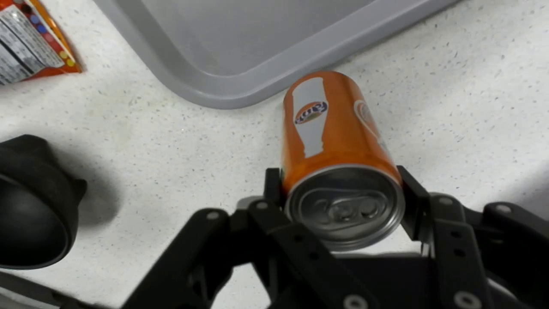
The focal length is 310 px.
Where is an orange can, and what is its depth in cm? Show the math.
Position in the image: (342, 181)
Endpoints: (282, 186), (381, 139)
Span in pixels = √((381 - 282)² + (186 - 139)²) = 110 px
Physical span ≈ 5.3 cm
Depth = focal length · physical span / span in pixels = 310 · 5.3 / 110 = 14.9 cm
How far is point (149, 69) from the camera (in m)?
0.239
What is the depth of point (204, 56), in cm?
23.1
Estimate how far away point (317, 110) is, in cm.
16.7
